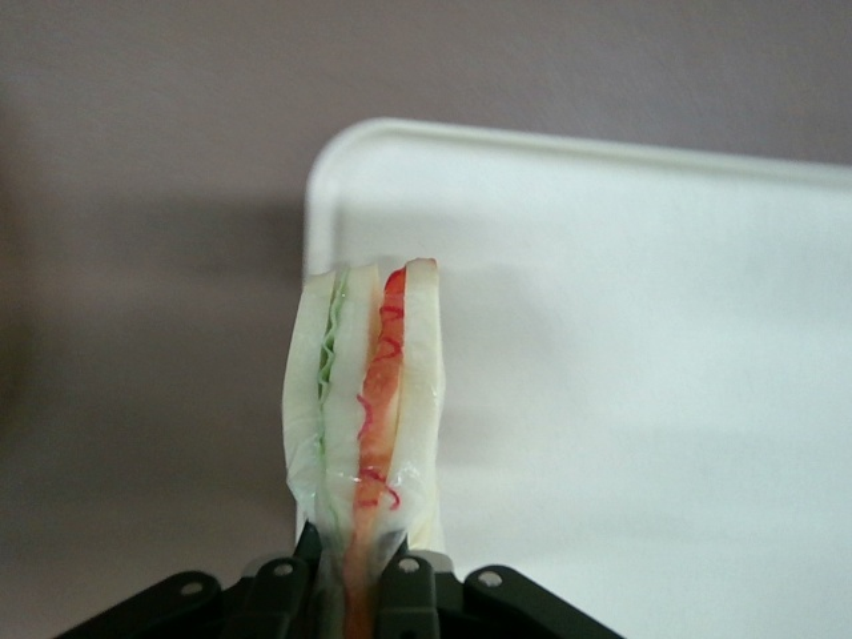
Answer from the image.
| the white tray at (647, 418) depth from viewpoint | 246 millimetres |
